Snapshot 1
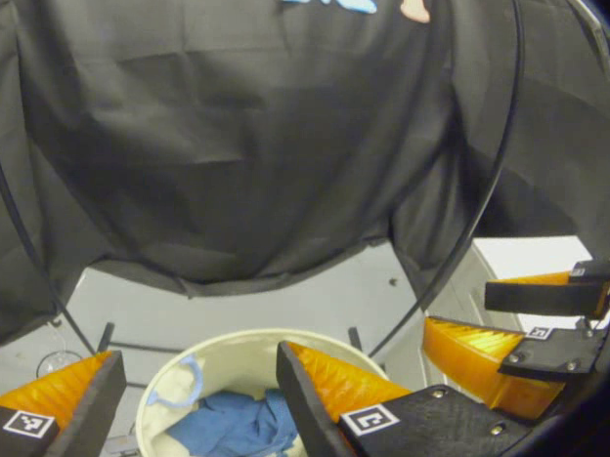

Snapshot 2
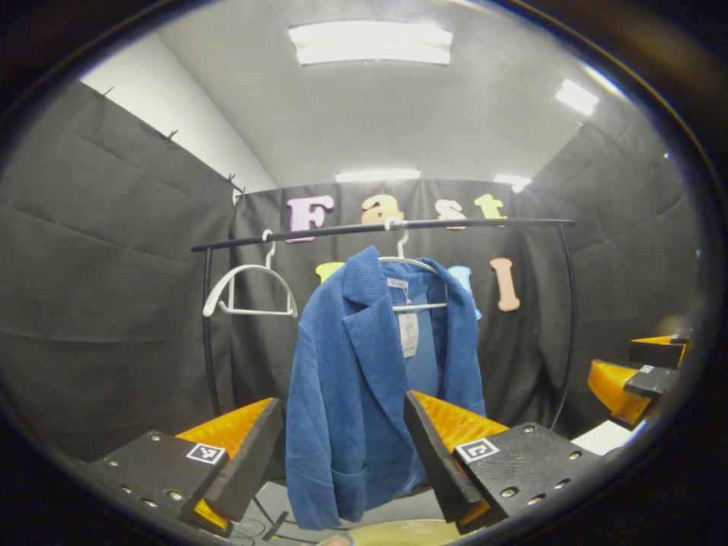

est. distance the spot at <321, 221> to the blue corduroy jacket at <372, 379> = 112 cm
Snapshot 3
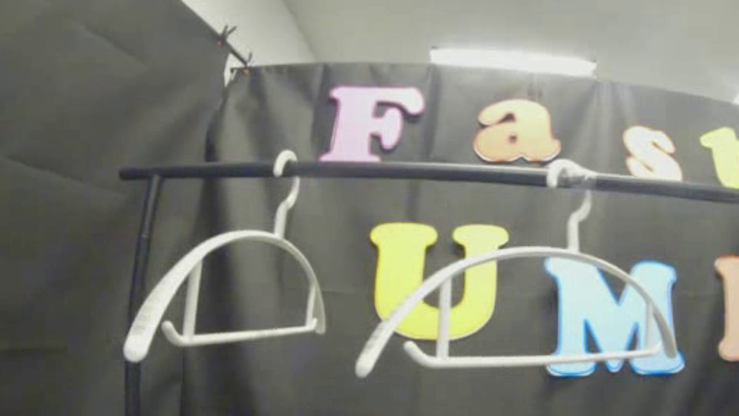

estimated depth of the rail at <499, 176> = 41 cm
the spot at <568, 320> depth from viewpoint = 85 cm
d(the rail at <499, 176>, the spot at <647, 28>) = 268 cm
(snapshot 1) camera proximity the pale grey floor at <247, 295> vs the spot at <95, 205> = The spot at <95, 205>
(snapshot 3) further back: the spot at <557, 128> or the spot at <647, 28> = The spot at <647, 28>
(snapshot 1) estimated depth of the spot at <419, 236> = 119 cm
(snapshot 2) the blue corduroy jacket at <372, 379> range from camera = 32 cm
